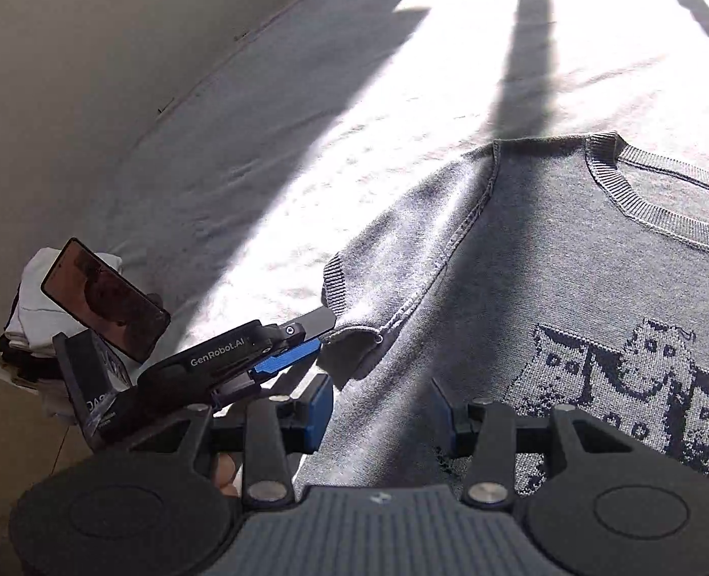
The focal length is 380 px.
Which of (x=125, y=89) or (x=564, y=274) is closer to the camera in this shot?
(x=564, y=274)

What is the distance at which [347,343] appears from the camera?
0.293m

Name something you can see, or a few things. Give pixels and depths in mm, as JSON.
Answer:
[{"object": "grey knit sweater", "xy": [550, 270], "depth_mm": 249}, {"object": "phone", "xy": [105, 300], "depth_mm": 359}]

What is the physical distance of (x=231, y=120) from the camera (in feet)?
1.958

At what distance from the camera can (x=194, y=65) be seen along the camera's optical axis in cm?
114.8

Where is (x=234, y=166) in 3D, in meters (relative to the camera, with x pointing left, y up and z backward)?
(0.176, 0.176, -0.507)

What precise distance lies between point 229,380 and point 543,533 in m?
0.204

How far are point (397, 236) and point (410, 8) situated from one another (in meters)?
0.553

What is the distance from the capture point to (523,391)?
0.220m

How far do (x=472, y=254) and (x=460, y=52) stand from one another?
1.104 ft

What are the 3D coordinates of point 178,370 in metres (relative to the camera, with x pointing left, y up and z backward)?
(0.101, -0.046, -0.195)

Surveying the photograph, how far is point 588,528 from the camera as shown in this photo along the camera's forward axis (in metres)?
0.039

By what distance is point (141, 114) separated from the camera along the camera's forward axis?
3.479 feet

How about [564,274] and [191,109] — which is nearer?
[564,274]

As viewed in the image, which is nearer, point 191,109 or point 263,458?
point 263,458

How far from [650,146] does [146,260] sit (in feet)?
2.115

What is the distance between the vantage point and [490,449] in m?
0.072

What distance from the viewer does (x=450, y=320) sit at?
26.9 cm
